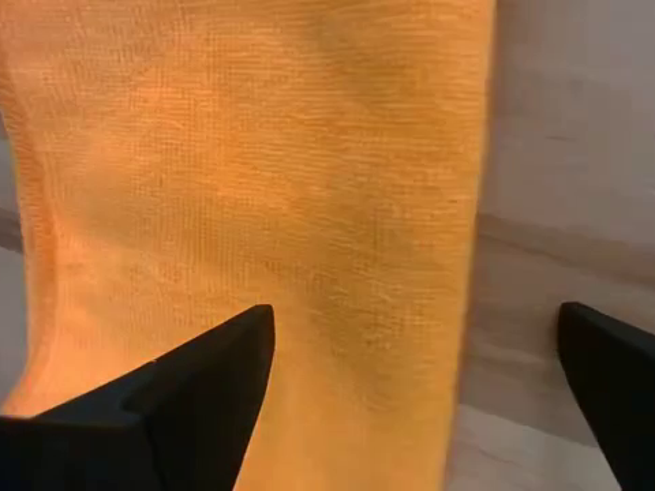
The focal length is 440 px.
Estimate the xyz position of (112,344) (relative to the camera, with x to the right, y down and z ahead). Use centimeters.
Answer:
(-8.0, 3.7, 17.6)

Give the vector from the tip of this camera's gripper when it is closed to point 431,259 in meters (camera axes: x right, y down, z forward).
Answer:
(0.003, -0.015, 0.004)

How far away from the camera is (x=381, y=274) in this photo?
11.8 cm

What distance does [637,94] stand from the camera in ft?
0.277

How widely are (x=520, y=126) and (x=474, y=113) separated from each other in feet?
0.036

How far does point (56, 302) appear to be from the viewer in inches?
7.32

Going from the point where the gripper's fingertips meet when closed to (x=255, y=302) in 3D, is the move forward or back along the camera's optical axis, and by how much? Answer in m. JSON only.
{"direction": "forward", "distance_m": 0.033}

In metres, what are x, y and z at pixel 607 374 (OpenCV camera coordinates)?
(0.054, 0.025, 0.079)

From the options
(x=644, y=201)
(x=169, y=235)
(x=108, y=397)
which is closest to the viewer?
(x=108, y=397)

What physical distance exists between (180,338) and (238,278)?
0.035 metres

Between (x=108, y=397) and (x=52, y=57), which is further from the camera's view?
(x=52, y=57)

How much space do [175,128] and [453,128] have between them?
8.5cm

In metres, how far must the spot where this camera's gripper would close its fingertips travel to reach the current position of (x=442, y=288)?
0.011

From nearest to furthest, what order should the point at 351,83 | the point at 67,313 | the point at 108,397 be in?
the point at 108,397 < the point at 351,83 < the point at 67,313

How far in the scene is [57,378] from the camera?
7.72 inches

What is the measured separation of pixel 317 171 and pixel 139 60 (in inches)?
2.67

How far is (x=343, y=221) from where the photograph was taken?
120 mm

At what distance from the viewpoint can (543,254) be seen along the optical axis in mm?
99

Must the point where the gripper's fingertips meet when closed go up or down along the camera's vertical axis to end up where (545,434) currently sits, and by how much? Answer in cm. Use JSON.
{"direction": "down", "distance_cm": 3.0}

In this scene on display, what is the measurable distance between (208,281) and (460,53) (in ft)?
0.331

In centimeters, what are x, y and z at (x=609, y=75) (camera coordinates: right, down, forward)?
(5.9, -3.6, 8.6)

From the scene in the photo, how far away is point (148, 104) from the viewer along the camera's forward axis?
14.4cm

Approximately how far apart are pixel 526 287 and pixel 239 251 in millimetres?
84

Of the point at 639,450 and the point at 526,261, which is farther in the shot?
the point at 526,261

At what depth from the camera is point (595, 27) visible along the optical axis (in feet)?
0.282

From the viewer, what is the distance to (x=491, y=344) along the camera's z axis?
10.9 centimetres
